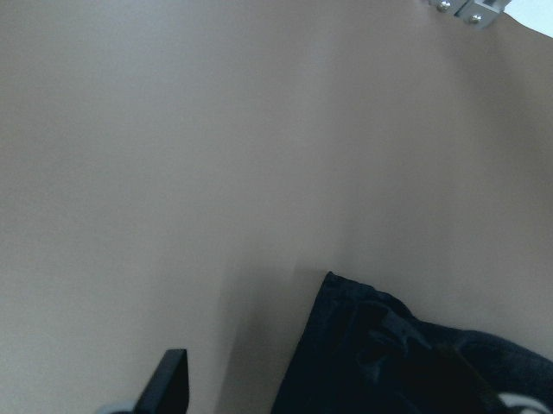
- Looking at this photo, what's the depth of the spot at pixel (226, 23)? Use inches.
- Around 12 inches.
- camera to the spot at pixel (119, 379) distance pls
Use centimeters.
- Around 21 centimeters.
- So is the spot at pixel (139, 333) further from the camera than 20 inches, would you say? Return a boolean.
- False
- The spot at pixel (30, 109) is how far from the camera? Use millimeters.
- Around 252 millimeters.
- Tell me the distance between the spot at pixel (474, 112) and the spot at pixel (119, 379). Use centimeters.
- Around 33 centimeters.
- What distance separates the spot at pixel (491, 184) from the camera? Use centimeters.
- Around 32 centimeters.
